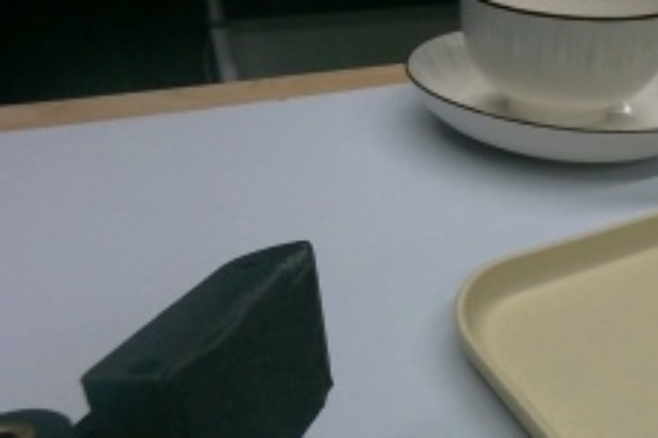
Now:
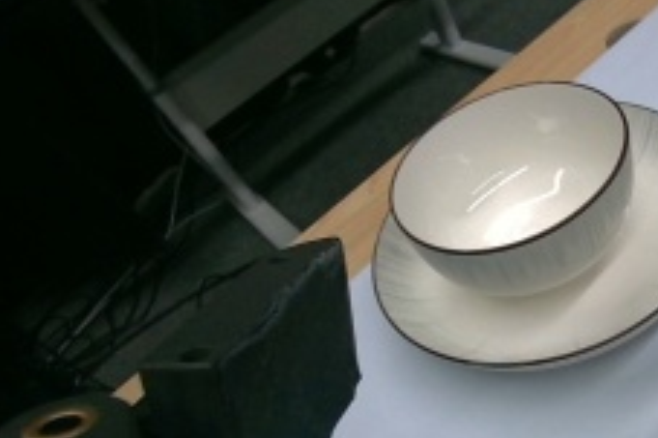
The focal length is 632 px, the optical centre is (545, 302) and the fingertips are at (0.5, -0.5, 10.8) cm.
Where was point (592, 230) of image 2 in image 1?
[624, 52]
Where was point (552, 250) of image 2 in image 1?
[586, 44]
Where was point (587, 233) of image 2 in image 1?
[619, 50]
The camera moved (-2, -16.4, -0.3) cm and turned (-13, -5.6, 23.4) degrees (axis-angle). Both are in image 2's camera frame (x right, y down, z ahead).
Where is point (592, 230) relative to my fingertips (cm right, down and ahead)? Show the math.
Match in image 1: (624, 52)
Lens distortion: small
Without the rotation = (624, 52) rotated by (13, 5.6, -23.4) degrees = (547, -160)
Shift in y = -160 - 230 = -390 px
Pixels from centre = -160 - 302 = -462 px
Depth = (focal length × move down - pixels from centre × move ahead) / shift = (632 × (-16.4) - (-462) × (-0.3)) / (-390) = (-10364.8 - 138.6) / (-390) = -10503.4 / (-390) = 26.9 cm
Right of the camera = (x - centre x) × depth / focal length = (592 - 545) × 26.9 / 632 = 2.0 cm
Down from the camera = (y - centre y) × depth / focal length = (230 - 302) × 26.9 / 632 = -3.1 cm
From the fingertips = (right, down, depth) - fingertips = (2.0, -3.1, 26.9) - (0.5, -0.5, 10.8) = (1.5, -2.6, 16.1) cm
If I closed now, would that point be between the fingertips? no
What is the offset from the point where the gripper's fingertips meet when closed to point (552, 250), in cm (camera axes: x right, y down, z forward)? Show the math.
Match in image 1: (586, 44)
Lens distortion: small
Without the rotation = (586, 44) rotated by (13, 5.6, -23.4) degrees = (504, -149)
Shift in y = -149 - 250 = -399 px
Pixels from centre = -149 - 302 = -451 px
Depth = (focal length × move down - pixels from centre × move ahead) / shift = (632 × (-16.4) - (-451) × (-0.3)) / (-399) = (-10364.8 - 135.3) / (-399) = -10500.1 / (-399) = 26.3 cm
Right of the camera = (x - centre x) × depth / focal length = (552 - 545) × 26.3 / 632 = 0.3 cm
Down from the camera = (y - centre y) × depth / focal length = (250 - 302) × 26.3 / 632 = -2.2 cm
From the fingertips = (right, down, depth) - fingertips = (0.3, -2.2, 26.3) - (0.5, -0.5, 10.8) = (-0.2, -1.7, 15.5) cm
If I closed now, would that point be between the fingertips? no
